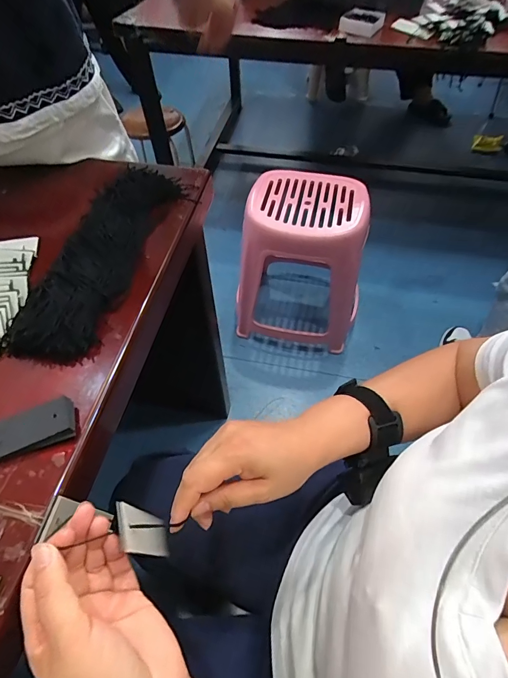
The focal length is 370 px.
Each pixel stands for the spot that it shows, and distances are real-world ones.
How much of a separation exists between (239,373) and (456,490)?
3.097 feet

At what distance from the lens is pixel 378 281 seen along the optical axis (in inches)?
52.66

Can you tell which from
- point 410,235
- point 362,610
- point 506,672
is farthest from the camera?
point 410,235

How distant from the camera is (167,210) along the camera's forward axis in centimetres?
48.5

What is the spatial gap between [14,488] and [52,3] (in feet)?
1.774

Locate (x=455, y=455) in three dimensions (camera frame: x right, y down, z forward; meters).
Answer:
(0.136, 0.078, 0.253)

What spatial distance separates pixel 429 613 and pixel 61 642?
0.656ft

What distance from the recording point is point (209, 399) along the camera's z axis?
1.066 meters

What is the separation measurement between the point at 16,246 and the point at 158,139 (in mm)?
1121

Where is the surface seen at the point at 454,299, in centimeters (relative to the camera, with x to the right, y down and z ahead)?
(71.8, -14.3, 134.1)

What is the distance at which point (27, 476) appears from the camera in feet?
0.965

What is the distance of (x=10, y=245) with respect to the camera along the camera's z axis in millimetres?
435

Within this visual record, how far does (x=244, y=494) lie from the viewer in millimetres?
288

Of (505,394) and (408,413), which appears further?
(408,413)

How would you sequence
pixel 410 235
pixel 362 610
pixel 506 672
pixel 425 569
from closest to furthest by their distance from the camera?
pixel 506 672
pixel 425 569
pixel 362 610
pixel 410 235

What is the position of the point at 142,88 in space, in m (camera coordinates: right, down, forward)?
(-0.365, -0.819, 1.226)

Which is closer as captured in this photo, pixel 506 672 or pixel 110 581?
pixel 506 672

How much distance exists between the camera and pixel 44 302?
35.9 centimetres

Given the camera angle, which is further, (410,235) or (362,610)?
(410,235)

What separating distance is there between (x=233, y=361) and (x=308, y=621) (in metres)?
0.895

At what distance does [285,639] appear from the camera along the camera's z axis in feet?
1.074

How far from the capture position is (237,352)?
121.8 centimetres

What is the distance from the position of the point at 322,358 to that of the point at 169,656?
3.357 feet
